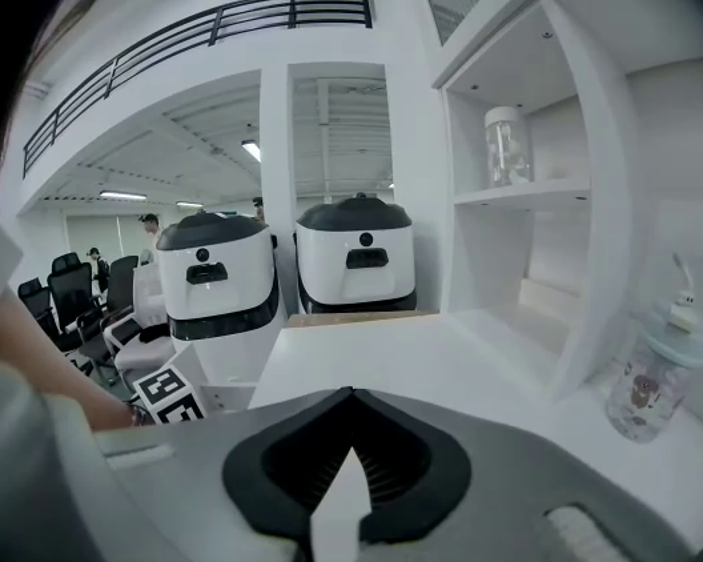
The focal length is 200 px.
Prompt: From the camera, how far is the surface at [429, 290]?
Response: 39.0 in

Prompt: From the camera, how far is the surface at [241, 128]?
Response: 85.8 in

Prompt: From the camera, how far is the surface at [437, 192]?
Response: 32.3 in

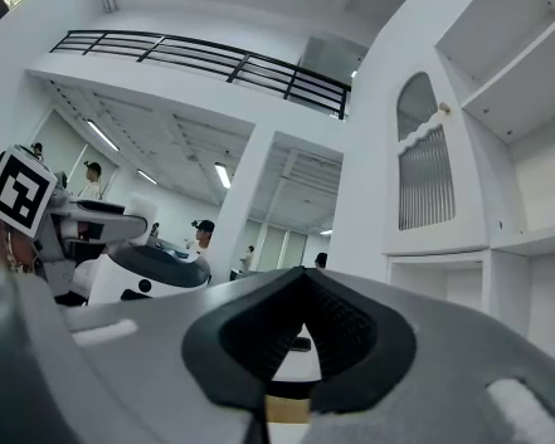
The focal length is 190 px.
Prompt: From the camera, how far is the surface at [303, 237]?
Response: 268.9 in

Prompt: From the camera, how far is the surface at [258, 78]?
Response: 78.8 in

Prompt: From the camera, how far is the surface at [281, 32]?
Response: 93.9 in

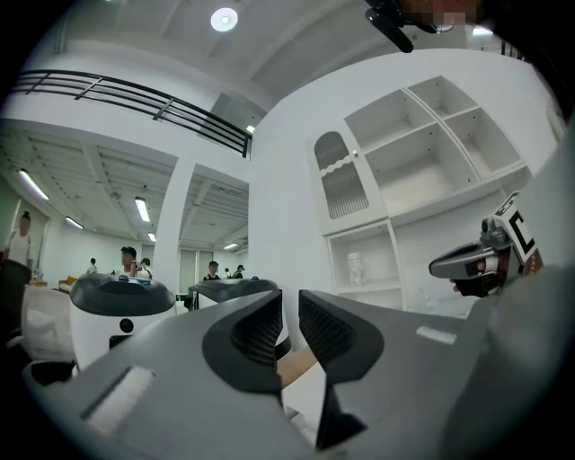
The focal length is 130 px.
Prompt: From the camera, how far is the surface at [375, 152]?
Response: 20.2 in

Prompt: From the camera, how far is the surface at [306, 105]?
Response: 48.7 in

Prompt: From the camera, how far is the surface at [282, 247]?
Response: 45.1 in

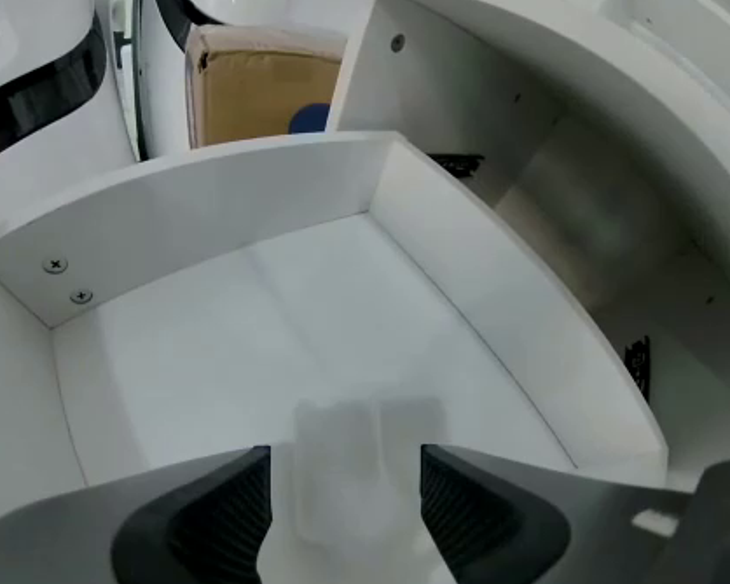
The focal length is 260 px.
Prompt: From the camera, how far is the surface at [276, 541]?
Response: 3.8 in

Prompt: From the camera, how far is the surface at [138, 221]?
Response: 4.7 in

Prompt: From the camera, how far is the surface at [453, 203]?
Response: 7.7 in

